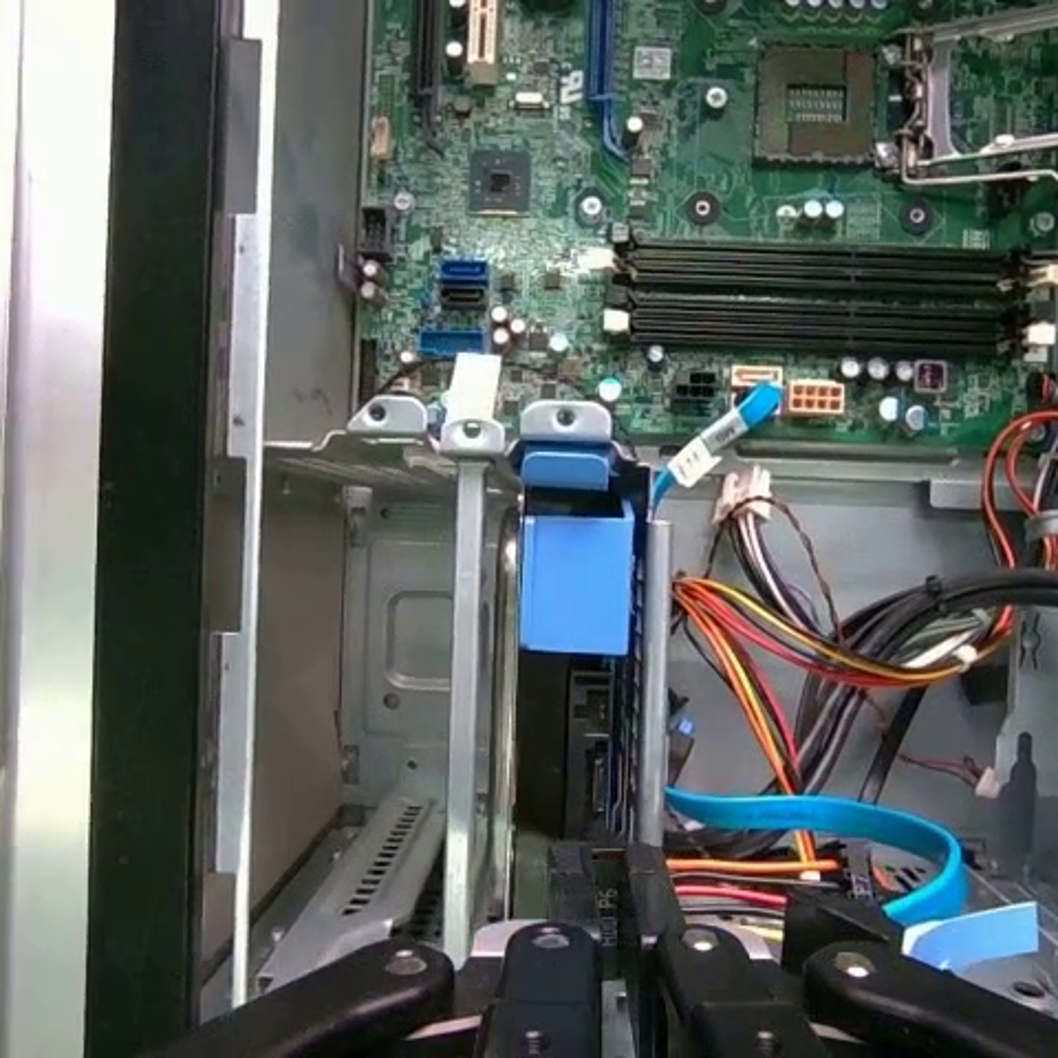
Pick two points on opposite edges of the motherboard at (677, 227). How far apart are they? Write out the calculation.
True size ≈ 24.1 cm
Endpoints: (362, 227), (1056, 227)
Size in the image = 1056 - 362 = 694 px
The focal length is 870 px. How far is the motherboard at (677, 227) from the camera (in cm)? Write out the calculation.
Distance = focal length * true size / size in the image = 870 * 24.1 / 694 = 30.2 cm
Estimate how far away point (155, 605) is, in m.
0.153
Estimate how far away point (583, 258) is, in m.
0.305
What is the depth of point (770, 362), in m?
0.303
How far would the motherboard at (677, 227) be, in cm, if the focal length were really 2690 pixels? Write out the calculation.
Distance = focal length * true size / size in the image = 2690 * 24.1 / 694 = 93.4 cm
